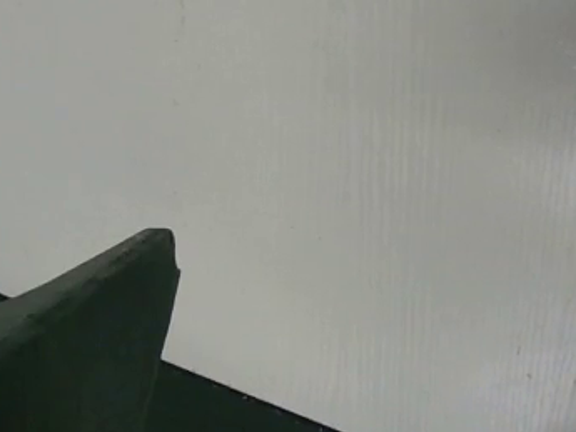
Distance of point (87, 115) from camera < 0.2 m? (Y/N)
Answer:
N.
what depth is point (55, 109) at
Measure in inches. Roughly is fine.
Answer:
Somewhere near 17 in.
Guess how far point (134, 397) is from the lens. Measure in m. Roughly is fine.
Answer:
I'd say 0.13 m.
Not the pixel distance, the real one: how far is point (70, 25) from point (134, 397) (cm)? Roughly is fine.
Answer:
They're about 31 cm apart.
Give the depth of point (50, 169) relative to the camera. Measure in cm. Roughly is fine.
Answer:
Roughly 46 cm from the viewpoint.
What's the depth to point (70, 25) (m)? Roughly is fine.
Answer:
About 0.40 m from the camera.
